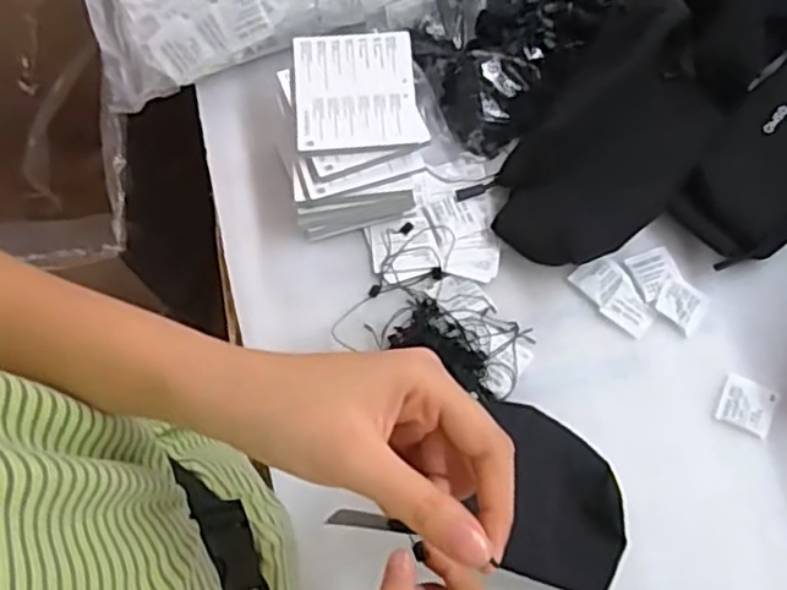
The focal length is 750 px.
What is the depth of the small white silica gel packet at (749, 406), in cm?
57.8
